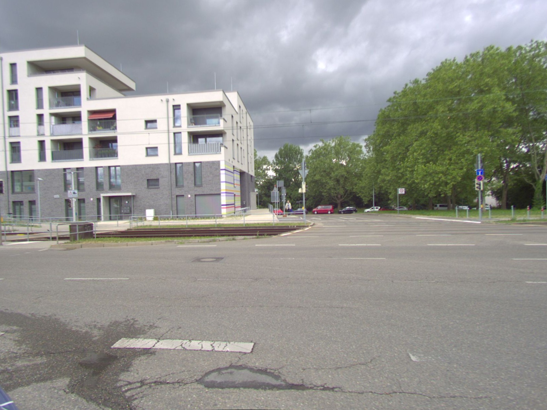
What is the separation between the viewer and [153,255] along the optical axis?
33.4ft

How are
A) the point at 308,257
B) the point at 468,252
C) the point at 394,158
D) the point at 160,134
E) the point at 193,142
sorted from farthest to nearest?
1. the point at 394,158
2. the point at 193,142
3. the point at 160,134
4. the point at 468,252
5. the point at 308,257

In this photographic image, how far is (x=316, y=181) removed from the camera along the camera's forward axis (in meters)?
78.8

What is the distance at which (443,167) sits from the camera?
35850mm

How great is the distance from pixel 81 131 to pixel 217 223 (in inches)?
807

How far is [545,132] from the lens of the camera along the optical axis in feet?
154

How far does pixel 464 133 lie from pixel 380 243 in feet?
98.6

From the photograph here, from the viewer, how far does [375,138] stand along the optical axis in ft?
179

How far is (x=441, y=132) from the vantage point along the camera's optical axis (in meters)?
35.8

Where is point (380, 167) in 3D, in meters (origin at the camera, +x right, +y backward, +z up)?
(16.30, -53.67, 5.59)

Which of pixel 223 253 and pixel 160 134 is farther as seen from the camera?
pixel 160 134

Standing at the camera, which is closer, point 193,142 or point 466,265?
point 466,265

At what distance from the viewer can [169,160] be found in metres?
35.6

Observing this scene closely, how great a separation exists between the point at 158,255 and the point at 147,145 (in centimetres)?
2834

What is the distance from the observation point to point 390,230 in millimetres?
17911

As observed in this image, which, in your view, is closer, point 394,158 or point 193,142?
point 193,142

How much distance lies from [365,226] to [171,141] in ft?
75.3

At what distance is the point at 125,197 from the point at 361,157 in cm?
5824

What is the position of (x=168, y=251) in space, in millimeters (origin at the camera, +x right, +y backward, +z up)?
(-3447, -10936, -1481)

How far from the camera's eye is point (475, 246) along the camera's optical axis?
11.2 metres

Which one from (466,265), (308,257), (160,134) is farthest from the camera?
(160,134)

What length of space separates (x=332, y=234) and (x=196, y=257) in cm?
882

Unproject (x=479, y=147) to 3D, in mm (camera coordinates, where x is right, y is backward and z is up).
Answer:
(19504, -33999, 5350)
